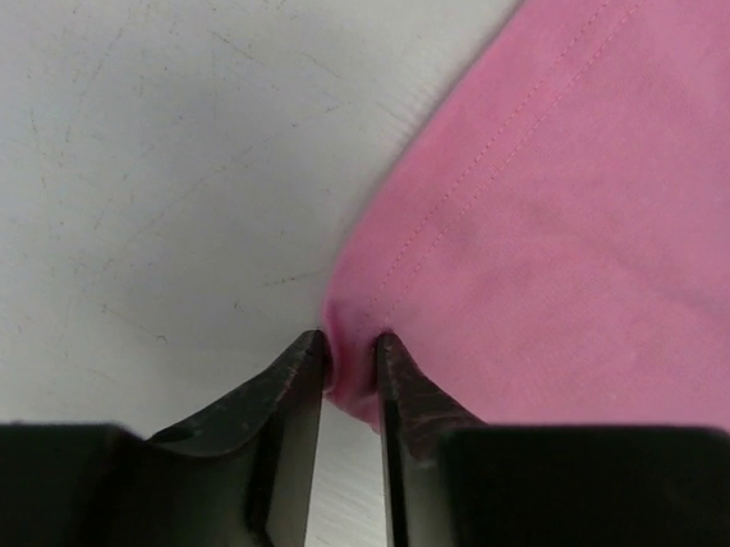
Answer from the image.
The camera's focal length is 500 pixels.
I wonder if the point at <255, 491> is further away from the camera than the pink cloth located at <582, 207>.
No
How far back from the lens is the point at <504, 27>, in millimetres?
129
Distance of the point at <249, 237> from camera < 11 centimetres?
No
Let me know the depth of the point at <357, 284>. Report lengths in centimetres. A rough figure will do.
15
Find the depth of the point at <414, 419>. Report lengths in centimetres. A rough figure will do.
8
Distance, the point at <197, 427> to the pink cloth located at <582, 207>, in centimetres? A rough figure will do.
11
